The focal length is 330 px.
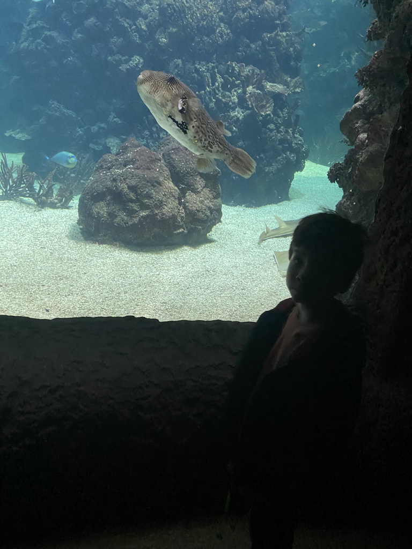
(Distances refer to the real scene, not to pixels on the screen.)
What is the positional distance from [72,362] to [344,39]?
23.6 meters

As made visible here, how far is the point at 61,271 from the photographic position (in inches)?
212

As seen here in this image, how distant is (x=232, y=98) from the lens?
12641mm

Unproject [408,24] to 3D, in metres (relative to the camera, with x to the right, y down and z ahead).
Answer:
(1.78, -2.20, 2.88)

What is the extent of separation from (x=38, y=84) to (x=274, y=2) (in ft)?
36.4

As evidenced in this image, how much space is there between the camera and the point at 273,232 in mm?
7035

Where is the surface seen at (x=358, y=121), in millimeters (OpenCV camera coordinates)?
(1822, -1835, 3936)

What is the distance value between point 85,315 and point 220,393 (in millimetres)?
2929

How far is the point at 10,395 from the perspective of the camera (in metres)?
1.64

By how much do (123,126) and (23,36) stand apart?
6960 millimetres

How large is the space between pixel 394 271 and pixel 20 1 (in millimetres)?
24593

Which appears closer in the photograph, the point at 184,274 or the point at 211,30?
the point at 184,274

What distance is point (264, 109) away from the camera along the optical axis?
12.2 m

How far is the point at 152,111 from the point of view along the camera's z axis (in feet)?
7.34

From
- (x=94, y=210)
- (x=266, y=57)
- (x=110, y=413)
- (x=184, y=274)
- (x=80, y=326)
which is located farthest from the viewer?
(x=266, y=57)

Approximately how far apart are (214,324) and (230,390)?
465 millimetres

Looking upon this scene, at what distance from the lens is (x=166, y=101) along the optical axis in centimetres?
204

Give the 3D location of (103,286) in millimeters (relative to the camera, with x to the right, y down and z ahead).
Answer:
(-1546, 183, 4969)

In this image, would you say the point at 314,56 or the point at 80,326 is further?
the point at 314,56

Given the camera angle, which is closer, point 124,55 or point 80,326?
point 80,326

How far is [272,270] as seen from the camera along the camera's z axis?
605 centimetres

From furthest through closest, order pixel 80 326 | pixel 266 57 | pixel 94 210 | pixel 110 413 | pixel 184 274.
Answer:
pixel 266 57 > pixel 94 210 > pixel 184 274 > pixel 80 326 > pixel 110 413

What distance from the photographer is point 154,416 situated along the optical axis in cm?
167
